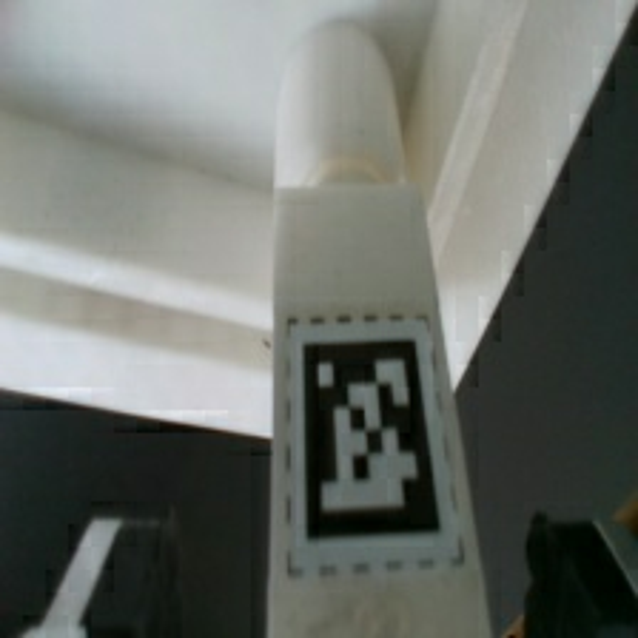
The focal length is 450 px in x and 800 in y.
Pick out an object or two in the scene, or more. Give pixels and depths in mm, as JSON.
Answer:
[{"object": "leg", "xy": [365, 400], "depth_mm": 76}]

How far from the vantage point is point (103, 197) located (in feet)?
0.40

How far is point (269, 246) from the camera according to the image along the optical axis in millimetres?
131

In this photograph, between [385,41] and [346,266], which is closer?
[346,266]

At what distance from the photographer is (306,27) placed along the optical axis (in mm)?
114

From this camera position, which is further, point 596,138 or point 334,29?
point 596,138

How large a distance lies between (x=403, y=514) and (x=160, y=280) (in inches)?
3.02

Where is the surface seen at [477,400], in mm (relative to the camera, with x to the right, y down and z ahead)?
(66, 21, 193)

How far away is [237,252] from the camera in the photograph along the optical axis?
127 millimetres

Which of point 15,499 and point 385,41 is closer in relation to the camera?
point 385,41

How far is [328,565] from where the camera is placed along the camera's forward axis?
0.07 meters

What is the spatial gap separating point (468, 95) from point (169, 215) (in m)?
0.08

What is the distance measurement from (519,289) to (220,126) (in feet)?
0.36

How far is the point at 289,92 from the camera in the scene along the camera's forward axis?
114 millimetres

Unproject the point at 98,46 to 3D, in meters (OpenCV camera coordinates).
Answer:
(-0.057, -0.038, 0.115)

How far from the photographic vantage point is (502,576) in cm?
27.8

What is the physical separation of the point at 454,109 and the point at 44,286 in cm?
10.8

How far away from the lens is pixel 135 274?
0.384 ft
